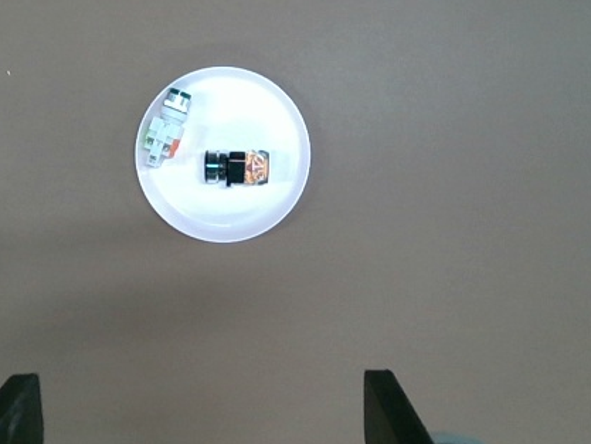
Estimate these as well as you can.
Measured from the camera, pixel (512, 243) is 0.622 meters away.
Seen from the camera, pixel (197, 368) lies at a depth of 0.618 meters.
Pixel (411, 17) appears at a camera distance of 0.580 meters.
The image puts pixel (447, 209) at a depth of 0.612 meters.
